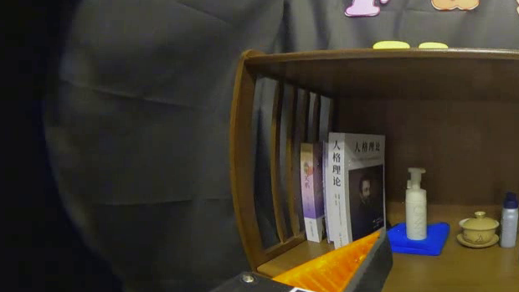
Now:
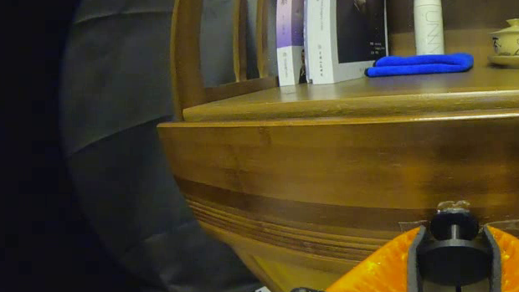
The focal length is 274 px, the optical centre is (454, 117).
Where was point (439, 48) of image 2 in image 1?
[422, 231]
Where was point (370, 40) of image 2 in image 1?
[372, 219]
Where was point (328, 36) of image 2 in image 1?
[345, 231]
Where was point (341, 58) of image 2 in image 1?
[354, 242]
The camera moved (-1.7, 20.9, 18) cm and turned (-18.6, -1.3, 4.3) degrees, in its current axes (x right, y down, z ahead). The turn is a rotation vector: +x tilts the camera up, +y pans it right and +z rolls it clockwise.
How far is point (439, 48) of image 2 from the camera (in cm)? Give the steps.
Same point in image 1: (422, 231)
Lens distortion: too large to triangulate
Depth ≈ 39.5 cm
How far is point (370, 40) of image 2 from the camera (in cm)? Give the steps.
Same point in image 1: (372, 219)
Lens distortion: too large to triangulate
Depth ≈ 38.6 cm
